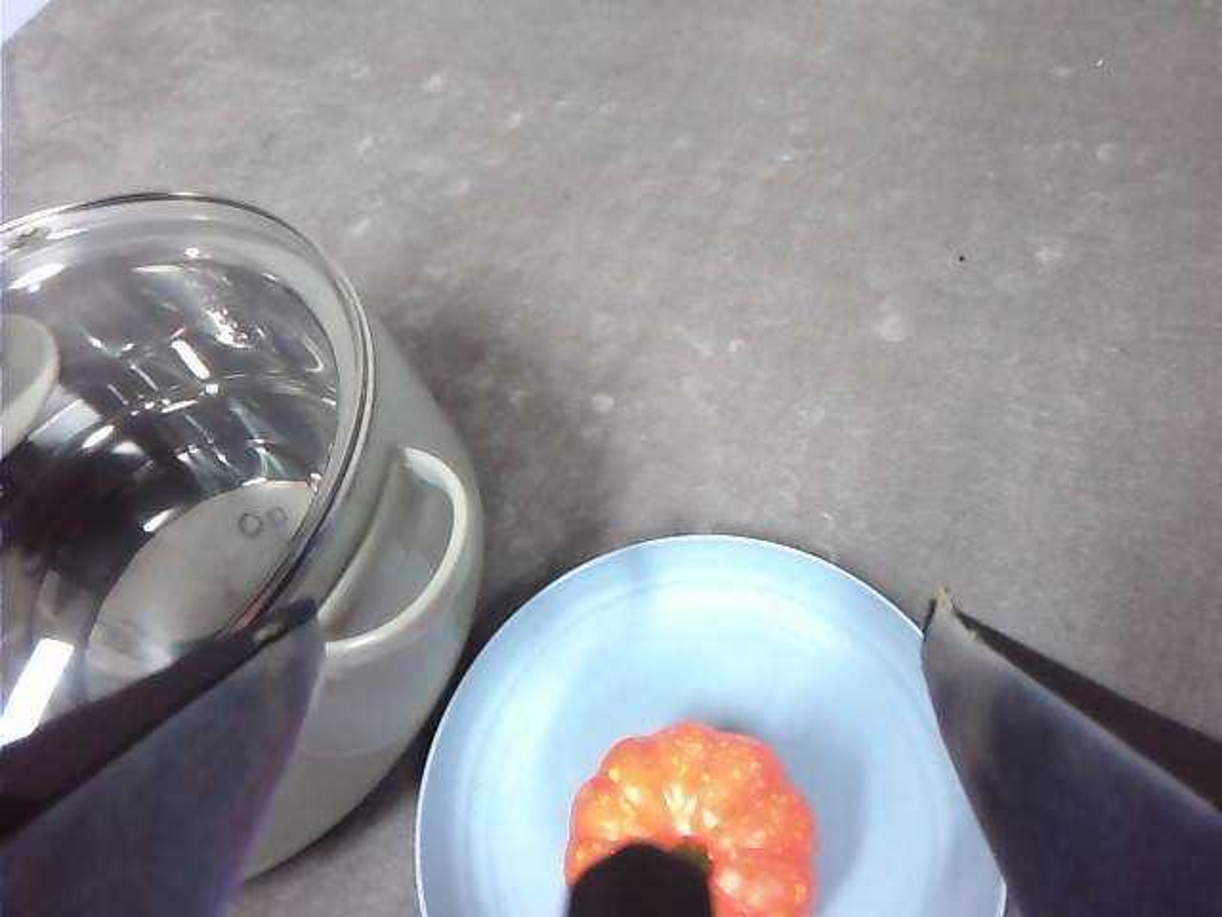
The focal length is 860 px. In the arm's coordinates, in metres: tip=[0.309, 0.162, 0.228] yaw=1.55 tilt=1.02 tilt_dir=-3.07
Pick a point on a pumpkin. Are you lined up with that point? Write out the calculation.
Pumpkin: at (697, 810)
Going straight down, the gripper lands at: (688, 853)
Gap right in the picture ≈ 0.003 m
Gap up in the picture ≈ 0.012 m
Picture right, in the arm's axes = (cos(yaw), sin(yaw)) = (cos(1.55), sin(1.55)) = (0.021, 1.000)
Picture up, in the arm's axes = (-sin(yaw), cos(yaw)) = (-1.000, 0.021)
Move = gap right × picture right + gap up × picture up = 0.003 × (0.021, 1.000) + 0.012 × (-1.000, 0.021) = (-0.012, 0.003) m
New position = tip + move = (0.309, 0.162) + (-0.012, 0.003) = (0.297, 0.165) m
Length of the move = √((-0.012)² + 0.003²) = 0.012 m
Lined up (within 0.02 m)? 0.012 < 0.02, so yes
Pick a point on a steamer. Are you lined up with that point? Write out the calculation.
Steamer: at (392, 629)
Going straight down, the gripper lands at: (688, 853)
Gap right in the picture ≈ -0.078 m
Gap up in the picture ≈ 0.046 m
Picture right, in the arm's axes = (cos(yaw), sin(yaw)) = (cos(1.55), sin(1.55)) = (0.021, 1.000)
Picture up, in the arm's axes = (-sin(yaw), cos(yaw)) = (-1.000, 0.021)
Move = gap right × picture right + gap up × picture up = -0.078 × (0.021, 1.000) + 0.046 × (-1.000, 0.021) = (-0.048, -0.077) m
New position = tip + move = (0.309, 0.162) + (-0.048, -0.077) = (0.261, 0.085) m
Length of the move = √((-0.048)² + (-0.077)²) = 0.091 m
Lined up (within 0.02 m)? 0.091 ≥ 0.02, so no
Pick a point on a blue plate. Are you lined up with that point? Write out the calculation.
Blue plate: at (671, 629)
Going straight down, the gripper lands at: (688, 853)
Gap right in the picture ≈ -0.007 m
Gap up in the picture ≈ 0.095 m
Picture right, in the arm's axes = (cos(yaw), sin(yaw)) = (cos(1.55), sin(1.55)) = (0.021, 1.000)
Picture up, in the arm's axes = (-sin(yaw), cos(yaw)) = (-1.000, 0.021)
Move = gap right × picture right + gap up × picture up = -0.007 × (0.021, 1.000) + 0.095 × (-1.000, 0.021) = (-0.095, -0.005) m
New position = tip + move = (0.309, 0.162) + (-0.095, -0.005) = (0.214, 0.157) m
Length of the move = √((-0.095)² + (-0.005)²) = 0.095 m
Lined up (within 0.02 m)? 0.095 ≥ 0.02, so no
